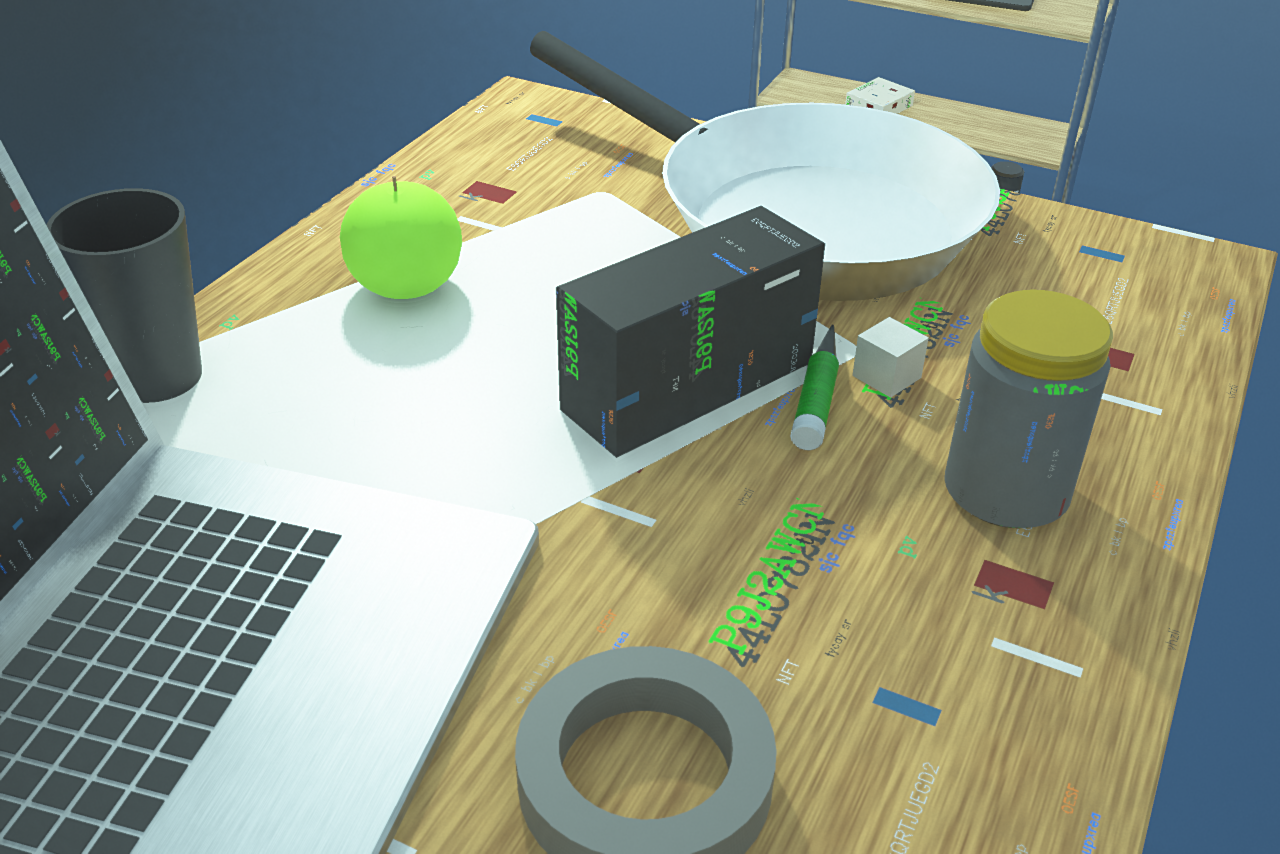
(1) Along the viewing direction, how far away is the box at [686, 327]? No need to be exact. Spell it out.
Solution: seven hundred thirty-six millimetres
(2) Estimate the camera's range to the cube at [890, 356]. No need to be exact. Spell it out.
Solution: seven hundred ninety-two millimetres
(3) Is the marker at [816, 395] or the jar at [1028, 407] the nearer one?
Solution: the jar
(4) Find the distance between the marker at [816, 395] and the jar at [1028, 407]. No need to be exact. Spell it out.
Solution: one hundred forty-nine millimetres
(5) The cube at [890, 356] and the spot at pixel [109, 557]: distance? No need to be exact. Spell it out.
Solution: four hundred fifty-five millimetres
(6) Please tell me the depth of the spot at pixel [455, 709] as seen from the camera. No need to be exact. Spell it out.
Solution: six hundred eight millimetres
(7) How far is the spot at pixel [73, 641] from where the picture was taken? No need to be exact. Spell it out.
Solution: six hundred twenty-six millimetres
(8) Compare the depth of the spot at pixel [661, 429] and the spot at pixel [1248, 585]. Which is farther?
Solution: the spot at pixel [1248, 585]
